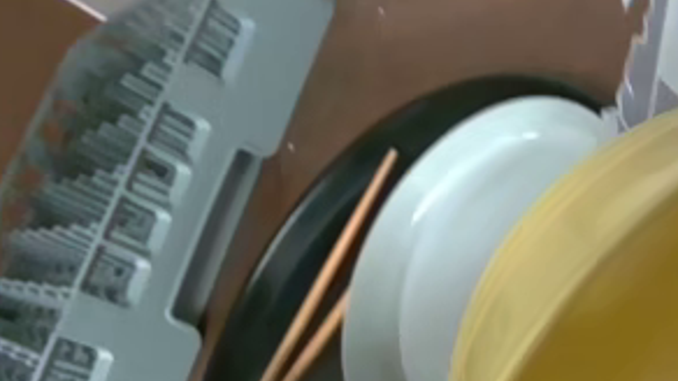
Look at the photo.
Input: Is it the case that the point at x=372, y=128 is closer to the camera than the point at x=442, y=321?
Output: Nope.
Input: Along the viewing direction, how far away is the point at x=667, y=289?
Output: ~5.1 inches.
Input: Assess if the point at x=224, y=45 is at a larger distance from the camera than the point at x=330, y=349.
Output: Yep.
Input: Where along the depth axis is the point at x=553, y=5, counting from the camera?
Output: ~17.1 inches.
Input: how far away is the point at x=63, y=254 from the camera in this shot
Output: ~28.9 inches.
Input: Find the distance between the point at x=372, y=128 and the point at x=667, y=289.
Output: ~14.6 inches.
